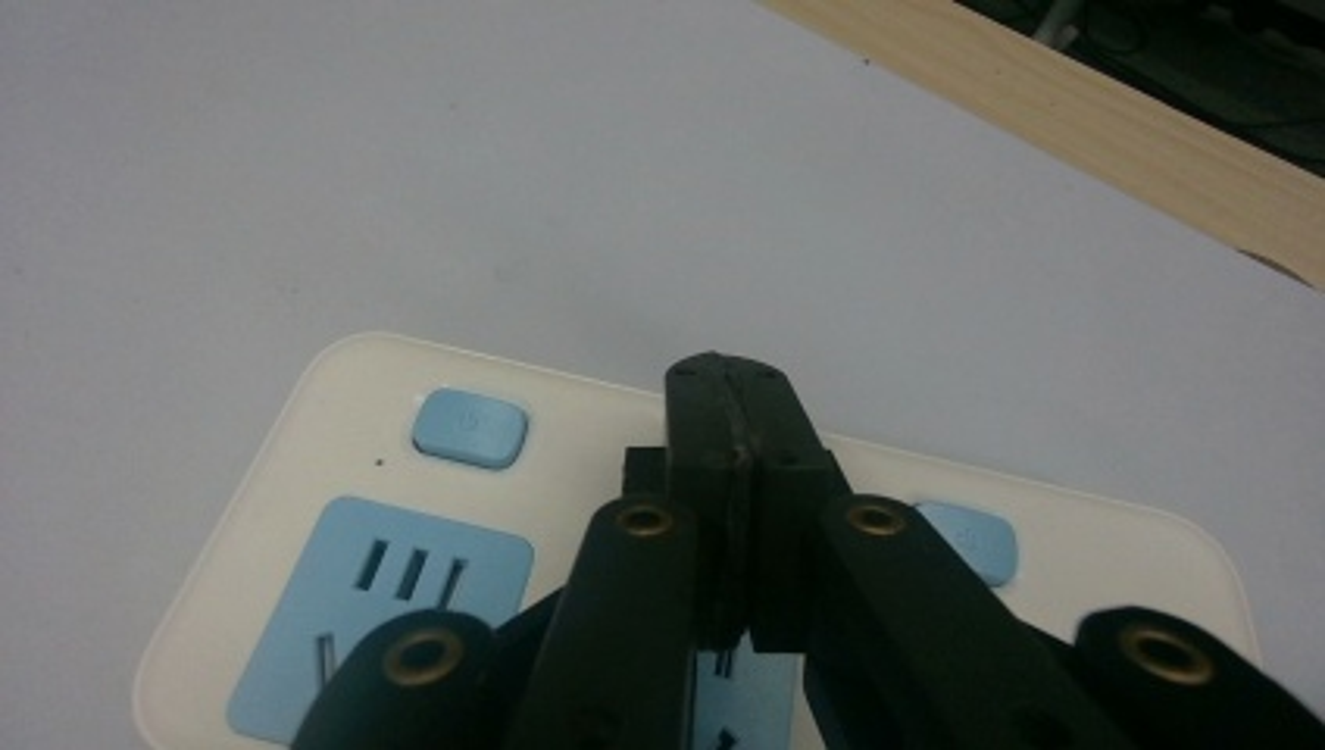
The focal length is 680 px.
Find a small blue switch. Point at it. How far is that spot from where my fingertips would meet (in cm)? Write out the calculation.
Where the fingertips would meet: pixel (715, 414), depth ≈ 11.2 cm
Small blue switch: pixel (470, 426), depth ≈ 11.4 cm
Ahead = object depth - fingertip depth = 11.4 - 11.2 = 0.2 cm
Right of the fingertips ≈ -4.1 cm
Down from the fingertips ≈ 0.2 cm
Straight-line distance = √(ahead² + right² + down²) = √(0.2² + (-4.1)² + 0.2²) = 4.1 cm
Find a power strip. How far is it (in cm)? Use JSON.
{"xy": [401, 510], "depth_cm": 10.7}
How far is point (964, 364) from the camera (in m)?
0.170
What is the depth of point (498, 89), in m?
0.208
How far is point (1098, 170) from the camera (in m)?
0.242
